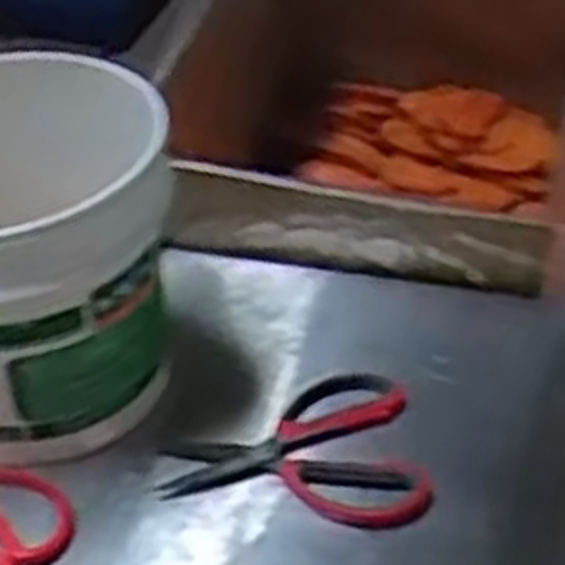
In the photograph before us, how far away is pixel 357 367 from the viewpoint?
79.2 centimetres

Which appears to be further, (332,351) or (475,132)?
(475,132)

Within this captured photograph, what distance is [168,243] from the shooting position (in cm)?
90.2

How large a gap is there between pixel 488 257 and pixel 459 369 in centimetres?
8.4

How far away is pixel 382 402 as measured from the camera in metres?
0.77

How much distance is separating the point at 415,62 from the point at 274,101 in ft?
0.50

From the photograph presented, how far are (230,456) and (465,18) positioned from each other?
51.6cm

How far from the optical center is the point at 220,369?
2.670 feet

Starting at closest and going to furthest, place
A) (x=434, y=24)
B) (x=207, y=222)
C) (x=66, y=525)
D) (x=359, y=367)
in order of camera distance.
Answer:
(x=66, y=525) → (x=359, y=367) → (x=207, y=222) → (x=434, y=24)

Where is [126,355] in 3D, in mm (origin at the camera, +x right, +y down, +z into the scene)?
(-90, 42, 729)

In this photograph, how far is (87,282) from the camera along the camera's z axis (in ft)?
2.19

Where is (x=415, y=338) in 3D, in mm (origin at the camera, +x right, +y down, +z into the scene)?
(84, 35, 812)

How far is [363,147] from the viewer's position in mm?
1193

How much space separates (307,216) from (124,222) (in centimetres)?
21.2

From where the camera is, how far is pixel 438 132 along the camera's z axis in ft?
3.80

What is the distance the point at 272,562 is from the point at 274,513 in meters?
0.03

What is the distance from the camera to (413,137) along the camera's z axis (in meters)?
1.16

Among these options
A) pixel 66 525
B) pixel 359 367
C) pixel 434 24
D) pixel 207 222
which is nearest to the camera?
pixel 66 525

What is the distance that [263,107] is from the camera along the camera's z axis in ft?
4.13

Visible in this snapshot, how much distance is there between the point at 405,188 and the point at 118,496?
53.6cm

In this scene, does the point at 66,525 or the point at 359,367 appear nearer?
the point at 66,525

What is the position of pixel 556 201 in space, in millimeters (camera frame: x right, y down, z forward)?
(242, -71, 1155)
